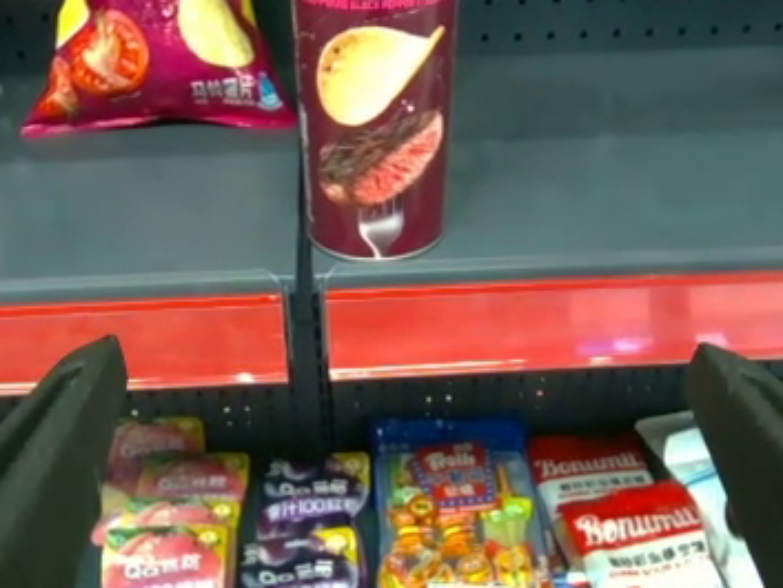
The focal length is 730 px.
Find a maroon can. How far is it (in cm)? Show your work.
Location: (375, 120)
Edge pixels: (302, 123), (449, 123)
Size in pixels = 449 - 302 = 147 px
Physical size ≈ 6.1 cm
Distance from the camera = focal length * physical size / size in pixels = 730 * 6.1 / 147 = 30.3 cm
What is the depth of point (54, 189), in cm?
39.3
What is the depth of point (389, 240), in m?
0.321
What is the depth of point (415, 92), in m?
0.284
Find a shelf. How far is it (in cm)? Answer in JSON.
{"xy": [92, 231], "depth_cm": 35.3}
